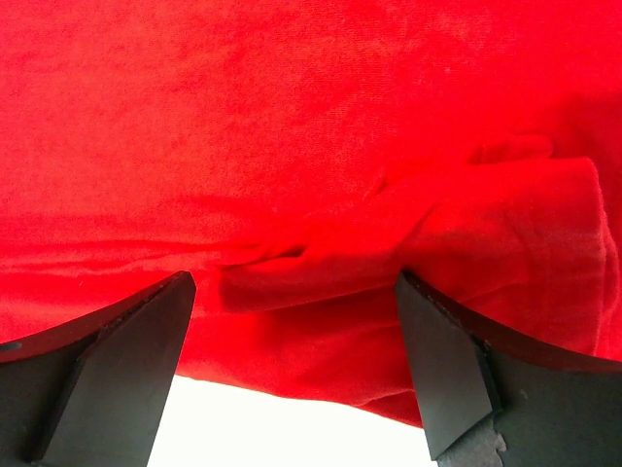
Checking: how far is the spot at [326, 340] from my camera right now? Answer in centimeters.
about 15.3 centimeters
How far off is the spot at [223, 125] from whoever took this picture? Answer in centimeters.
about 15.7 centimeters
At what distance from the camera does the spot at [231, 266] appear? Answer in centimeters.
about 15.6 centimeters
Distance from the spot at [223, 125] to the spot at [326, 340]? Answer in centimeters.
about 9.7 centimeters
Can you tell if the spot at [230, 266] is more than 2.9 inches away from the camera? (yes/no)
yes
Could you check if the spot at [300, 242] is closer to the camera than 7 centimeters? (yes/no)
no
